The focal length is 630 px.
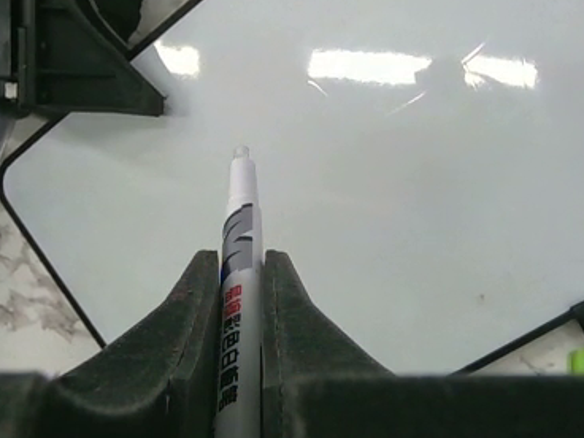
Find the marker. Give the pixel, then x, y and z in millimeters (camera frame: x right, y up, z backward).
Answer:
(242, 195), at (-13, 6, -160)

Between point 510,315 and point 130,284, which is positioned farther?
point 130,284

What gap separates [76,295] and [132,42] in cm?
32.8

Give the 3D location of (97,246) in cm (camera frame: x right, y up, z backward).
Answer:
(-14.2, -2.0, -45.2)

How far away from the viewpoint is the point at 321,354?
3.42 inches

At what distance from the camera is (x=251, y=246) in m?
0.139

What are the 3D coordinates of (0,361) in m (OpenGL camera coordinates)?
(-0.307, -0.149, -0.652)

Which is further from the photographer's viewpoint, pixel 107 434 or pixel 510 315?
pixel 510 315

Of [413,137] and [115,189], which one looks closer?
[413,137]

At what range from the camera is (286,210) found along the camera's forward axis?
411mm

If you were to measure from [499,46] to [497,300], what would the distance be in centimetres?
15.6

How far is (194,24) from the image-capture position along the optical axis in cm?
39.7

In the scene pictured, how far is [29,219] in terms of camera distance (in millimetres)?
463

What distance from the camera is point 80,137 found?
1.421 ft

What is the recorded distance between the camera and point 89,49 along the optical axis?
14.56 inches

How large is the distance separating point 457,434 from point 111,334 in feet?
1.519

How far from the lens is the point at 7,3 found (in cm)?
33.8

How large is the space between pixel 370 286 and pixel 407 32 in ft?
0.534
